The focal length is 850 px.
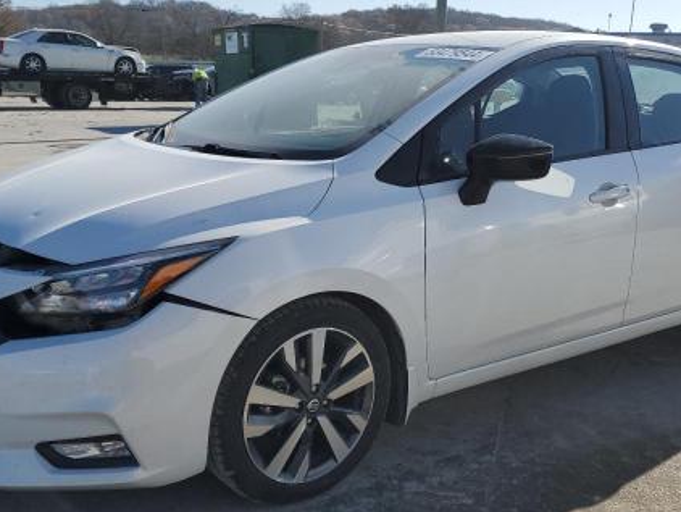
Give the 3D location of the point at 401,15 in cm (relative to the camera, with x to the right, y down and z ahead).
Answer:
(405, -1608, 5760)

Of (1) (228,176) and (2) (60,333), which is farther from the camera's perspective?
(1) (228,176)

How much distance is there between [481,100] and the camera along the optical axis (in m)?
3.35

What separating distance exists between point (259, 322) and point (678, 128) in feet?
8.08

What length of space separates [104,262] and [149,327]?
243 millimetres

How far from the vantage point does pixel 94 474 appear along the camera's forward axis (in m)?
2.60

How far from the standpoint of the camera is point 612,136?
375cm

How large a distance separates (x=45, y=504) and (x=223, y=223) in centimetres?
118

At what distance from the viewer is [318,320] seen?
9.30ft

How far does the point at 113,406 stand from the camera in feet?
8.22

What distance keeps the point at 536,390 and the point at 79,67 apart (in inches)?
1026

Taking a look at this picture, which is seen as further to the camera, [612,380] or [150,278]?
[612,380]

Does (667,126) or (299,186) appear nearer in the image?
(299,186)

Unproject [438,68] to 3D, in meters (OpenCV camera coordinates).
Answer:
(0.40, -0.77, 3.53)

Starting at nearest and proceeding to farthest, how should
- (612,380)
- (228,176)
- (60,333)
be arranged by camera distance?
(60,333), (228,176), (612,380)

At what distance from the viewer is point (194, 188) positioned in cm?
292

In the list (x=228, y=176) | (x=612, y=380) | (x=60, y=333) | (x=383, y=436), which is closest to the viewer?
(x=60, y=333)

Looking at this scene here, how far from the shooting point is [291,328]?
2.78m

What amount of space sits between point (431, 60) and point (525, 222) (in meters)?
0.85

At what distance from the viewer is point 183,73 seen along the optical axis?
31897 mm

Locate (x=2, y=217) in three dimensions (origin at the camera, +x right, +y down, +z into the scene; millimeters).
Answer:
(-1165, -133, 2954)

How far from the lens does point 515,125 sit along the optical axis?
348 centimetres

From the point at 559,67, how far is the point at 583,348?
1228mm
